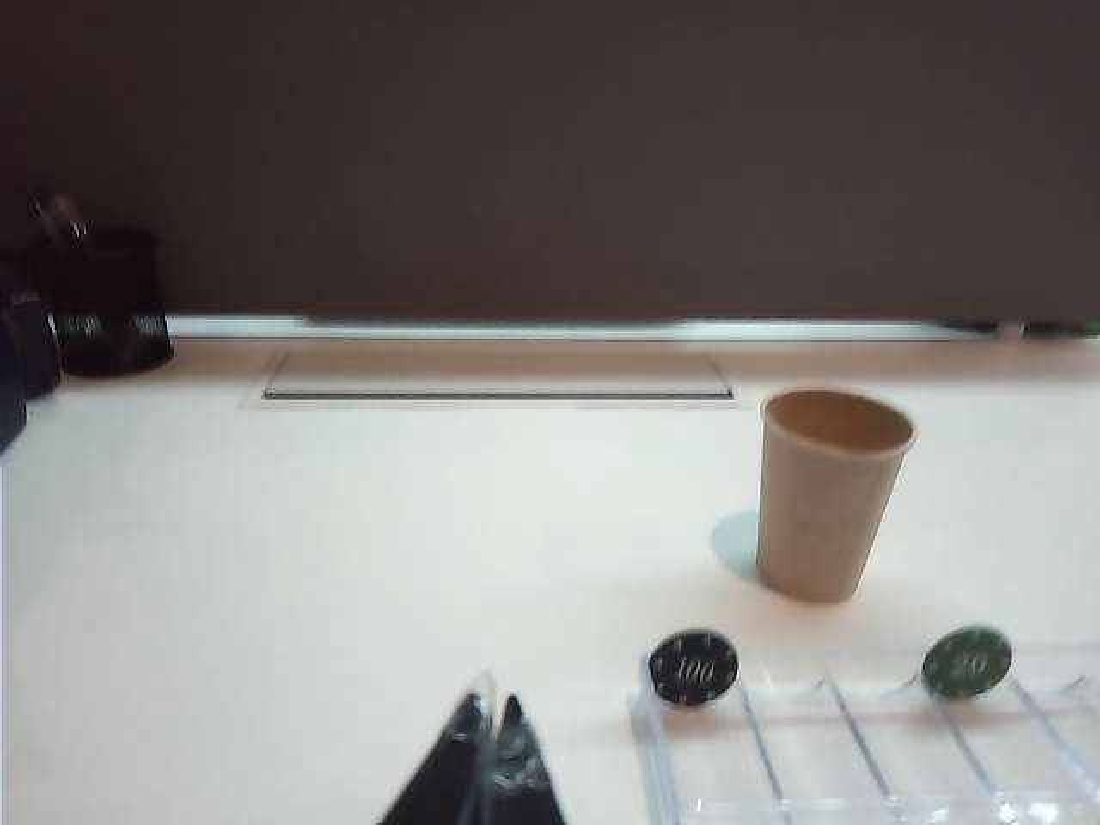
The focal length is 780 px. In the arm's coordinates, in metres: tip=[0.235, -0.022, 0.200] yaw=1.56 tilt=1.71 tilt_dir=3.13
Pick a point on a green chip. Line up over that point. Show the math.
Green chip: pixel (968, 660)
Spot straight below the gripper: below the picture
Gap right in the picture ≈ 0.179 m
Gap up in the picture ≈ 0.201 m
Picture right, in the arm's axes = (cos(yaw), sin(yaw)) = (cos(1.56), sin(1.56)) = (0.011, 1.000)
Picture up, in the arm's axes = (-sin(yaw), cos(yaw)) = (-1.000, 0.011)
Move = gap right × picture right + gap up × picture up = 0.179 × (0.011, 1.000) + 0.201 × (-1.000, 0.011) = (-0.199, 0.181) m
Target = tip + move = (0.235, -0.022) + (-0.199, 0.181) = (0.036, 0.159) m
Length of the move = √((-0.199)² + 0.181²) = 0.269 m
Lined up before moving (within 0.02 m)? 0.269 ≥ 0.02, so no
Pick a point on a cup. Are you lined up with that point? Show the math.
Cup: pixel (822, 516)
Spot straight below the gripper: below the picture
Gap right in the picture ≈ 0.130 m
Gap up in the picture ≈ 0.257 m
Picture right, in the arm's axes = (cos(yaw), sin(yaw)) = (cos(1.56), sin(1.56)) = (0.011, 1.000)
Picture up, in the arm's axes = (-sin(yaw), cos(yaw)) = (-1.000, 0.011)
Move = gap right × picture right + gap up × picture up = 0.130 × (0.011, 1.000) + 0.257 × (-1.000, 0.011) = (-0.256, 0.133) m
Target = tip + move = (0.235, -0.022) + (-0.256, 0.133) = (-0.021, 0.111) m
Length of the move = √((-0.256)² + 0.133²) = 0.288 m
Lined up (within 0.02 m)? 0.288 ≥ 0.02, so no
